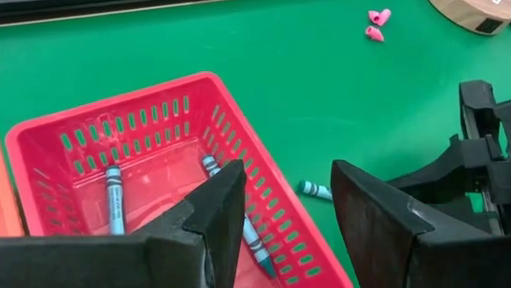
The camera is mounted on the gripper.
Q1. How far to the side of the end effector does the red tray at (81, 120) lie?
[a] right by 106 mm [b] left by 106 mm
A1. [b]

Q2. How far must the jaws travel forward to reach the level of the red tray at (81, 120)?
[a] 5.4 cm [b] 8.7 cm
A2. [a]

